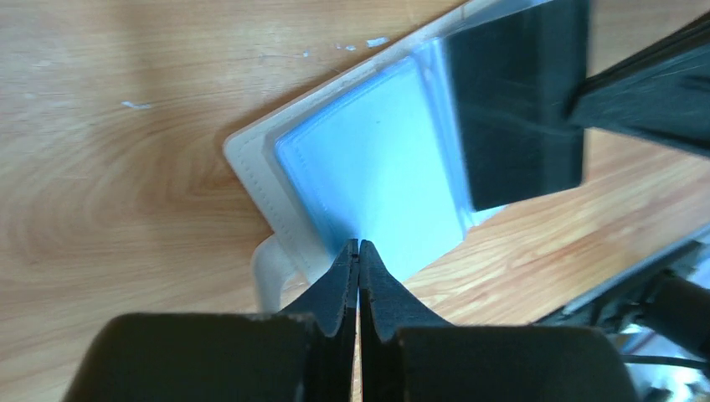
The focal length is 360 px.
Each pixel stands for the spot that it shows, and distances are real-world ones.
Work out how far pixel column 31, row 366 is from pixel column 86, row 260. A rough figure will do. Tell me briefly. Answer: Approximately 4 cm.
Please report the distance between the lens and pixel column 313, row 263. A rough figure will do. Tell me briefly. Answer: About 15 cm.
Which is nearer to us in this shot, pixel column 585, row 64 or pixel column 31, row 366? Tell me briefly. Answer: I'd say pixel column 31, row 366.
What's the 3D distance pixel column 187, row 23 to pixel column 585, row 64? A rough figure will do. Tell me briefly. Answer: Roughly 14 cm.
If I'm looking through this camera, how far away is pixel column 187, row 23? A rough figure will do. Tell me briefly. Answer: Close to 10 cm.
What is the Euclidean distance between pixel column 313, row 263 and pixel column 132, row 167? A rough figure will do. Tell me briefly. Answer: About 7 cm apart.
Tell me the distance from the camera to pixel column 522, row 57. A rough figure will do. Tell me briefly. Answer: The depth is 14 cm.
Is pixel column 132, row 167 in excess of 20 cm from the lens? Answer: no
